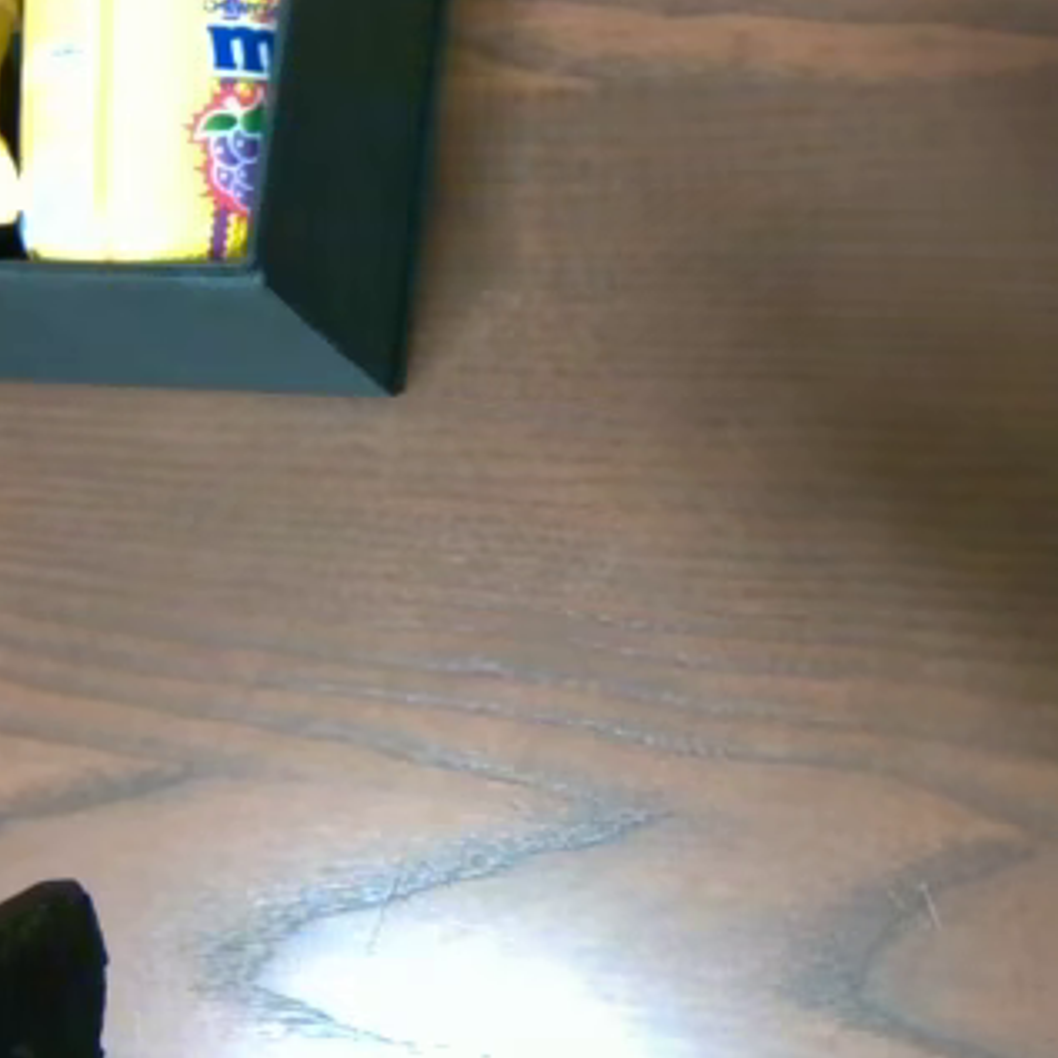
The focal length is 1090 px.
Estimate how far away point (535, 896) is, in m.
0.25
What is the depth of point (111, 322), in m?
0.22
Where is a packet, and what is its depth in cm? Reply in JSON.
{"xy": [141, 41], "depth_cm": 19.3}
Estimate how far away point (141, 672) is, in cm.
26.9
